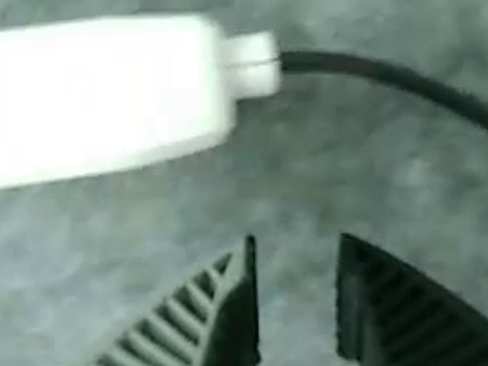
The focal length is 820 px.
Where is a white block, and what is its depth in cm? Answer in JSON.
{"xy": [37, 102], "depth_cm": 11.3}
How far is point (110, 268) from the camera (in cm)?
14.2
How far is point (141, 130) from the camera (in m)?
0.115
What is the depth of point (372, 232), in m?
0.142
